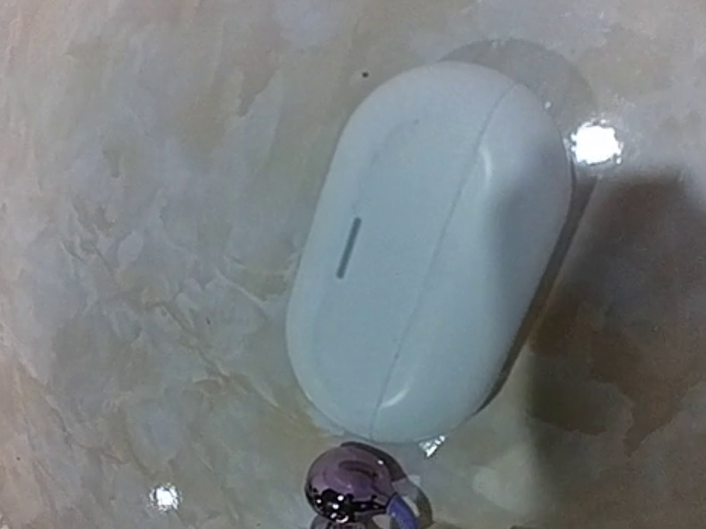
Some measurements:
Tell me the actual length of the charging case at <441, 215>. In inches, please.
2.5 in

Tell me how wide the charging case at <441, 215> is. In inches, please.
1.5 in

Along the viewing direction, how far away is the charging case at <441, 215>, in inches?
2.8 in

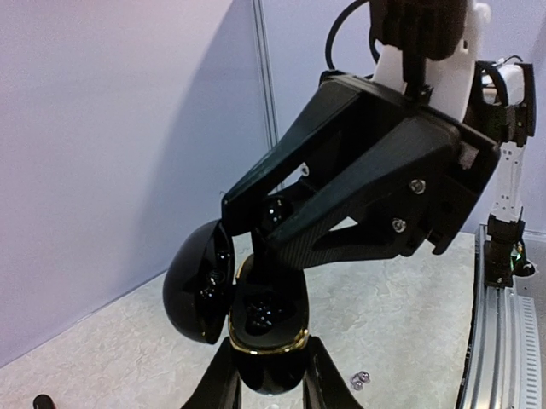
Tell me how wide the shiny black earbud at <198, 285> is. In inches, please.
0.8 in

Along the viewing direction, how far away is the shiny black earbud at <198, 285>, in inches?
3.1 in

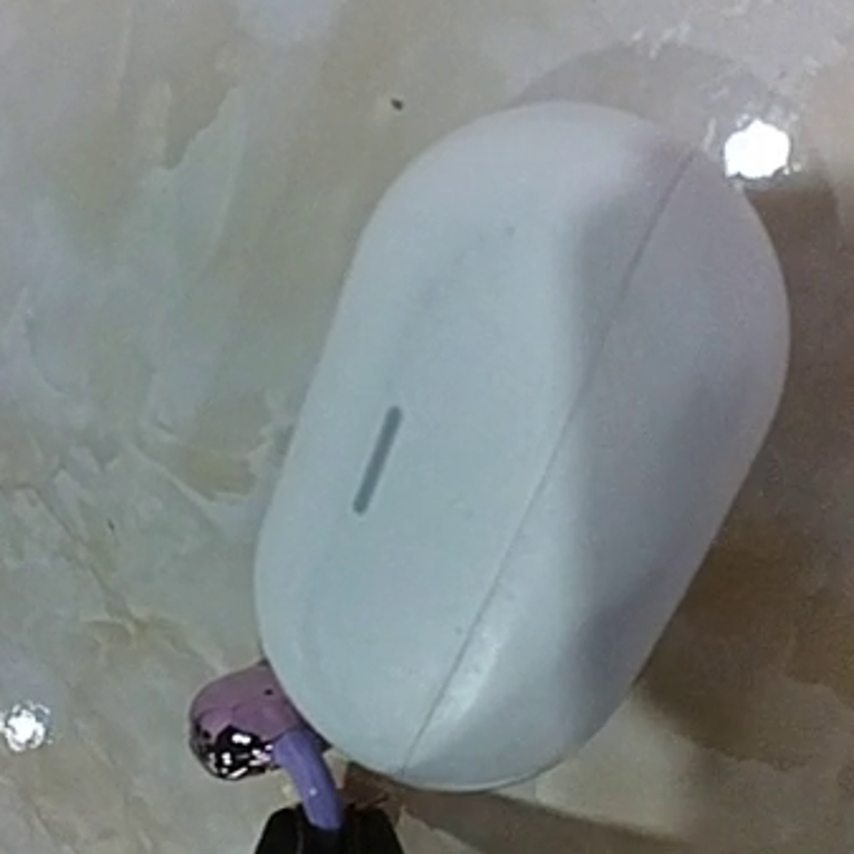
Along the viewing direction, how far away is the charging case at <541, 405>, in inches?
2.5 in

